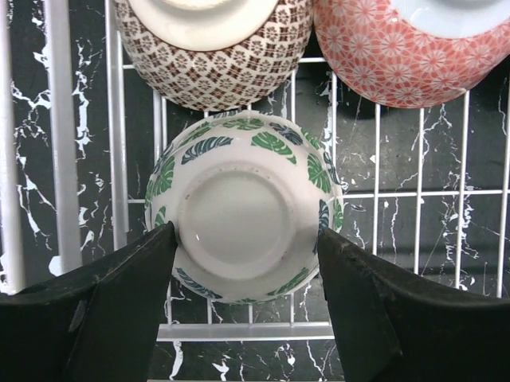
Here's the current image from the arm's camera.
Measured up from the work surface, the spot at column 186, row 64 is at 3.4 inches.
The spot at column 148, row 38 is 3.5 inches above the work surface.
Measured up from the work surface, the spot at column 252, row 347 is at 0.0 inches.
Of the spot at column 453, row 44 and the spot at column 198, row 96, the spot at column 198, row 96 is lower.
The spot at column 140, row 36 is 3.5 inches above the work surface.
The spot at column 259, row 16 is 3.7 inches above the work surface.
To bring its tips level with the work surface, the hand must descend 3.7 inches.
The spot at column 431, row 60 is 3.3 inches above the work surface.
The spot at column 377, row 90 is 2.3 inches above the work surface.
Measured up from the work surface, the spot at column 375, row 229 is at 0.0 inches.
